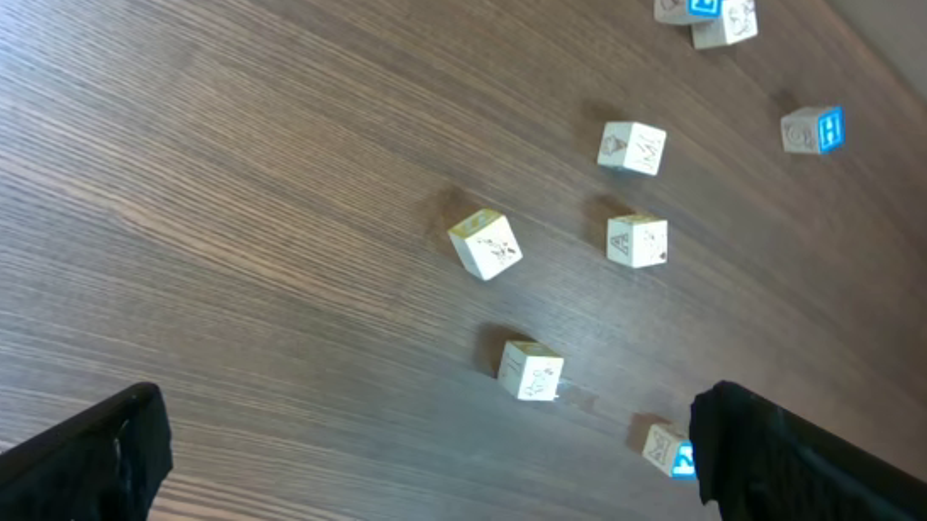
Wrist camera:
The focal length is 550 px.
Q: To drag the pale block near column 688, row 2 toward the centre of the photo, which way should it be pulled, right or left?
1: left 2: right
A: 1
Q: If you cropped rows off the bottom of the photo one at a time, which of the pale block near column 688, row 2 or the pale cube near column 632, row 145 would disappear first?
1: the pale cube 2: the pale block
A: 1
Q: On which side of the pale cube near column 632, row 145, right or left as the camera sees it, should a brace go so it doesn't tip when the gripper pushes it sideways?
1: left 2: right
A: 2
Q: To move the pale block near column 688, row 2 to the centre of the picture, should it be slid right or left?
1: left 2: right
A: 1
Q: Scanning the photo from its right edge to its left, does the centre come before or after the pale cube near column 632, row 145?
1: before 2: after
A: 2
